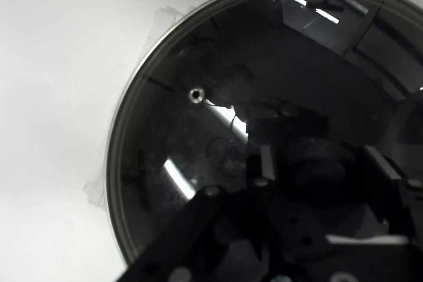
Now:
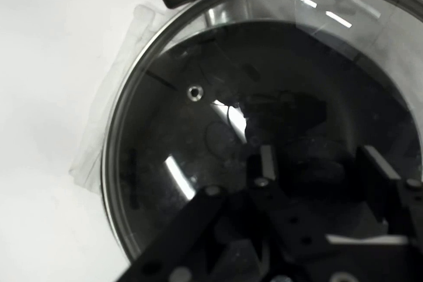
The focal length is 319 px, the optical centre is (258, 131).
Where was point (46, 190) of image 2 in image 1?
[59, 211]
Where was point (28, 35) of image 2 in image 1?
[52, 46]
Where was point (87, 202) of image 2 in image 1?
[101, 224]
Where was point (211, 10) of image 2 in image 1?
out of view
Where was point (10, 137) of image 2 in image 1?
[26, 152]
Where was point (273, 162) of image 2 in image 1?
on the gripper
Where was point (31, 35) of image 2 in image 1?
[55, 46]
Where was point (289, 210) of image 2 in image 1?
on the gripper
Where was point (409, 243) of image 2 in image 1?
on the gripper
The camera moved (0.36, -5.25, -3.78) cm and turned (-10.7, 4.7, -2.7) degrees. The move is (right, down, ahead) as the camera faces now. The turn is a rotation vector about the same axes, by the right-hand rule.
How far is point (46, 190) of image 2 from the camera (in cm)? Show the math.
In image 1: (59, 211)
Lens distortion: small
Without the rotation = (59, 211) rotated by (10.7, -4.7, 2.7) degrees = (24, 142)
Shift in y = 142 − 190 = -48 px
Pixels from centre = 142 − 131 = 11 px
Depth = (focal length × move down − pixels from centre × move ahead) ÷ shift = (319 × (-5.25) − 11 × (-3.78)) ÷ (-48) = (-1674.75 − (-41.58)) ÷ (-48) = -1633.17 ÷ (-48) = 34.0 cm
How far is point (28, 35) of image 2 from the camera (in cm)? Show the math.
In image 1: (52, 46)
Lens distortion: small
Without the rotation = (52, 46) rotated by (10.7, -4.7, 2.7) degrees = (1, -42)
Shift in y = -42 − 35 = -77 px
Pixels from centre = -42 − 131 = -173 px
Depth = (focal length × move down − pixels from centre × move ahead) ÷ shift = (319 × (-5.25) − (-173) × (-3.78)) ÷ (-77) = (-1674.75 − 653.94) ÷ (-77) = -2328.69 ÷ (-77) = 30.2 cm
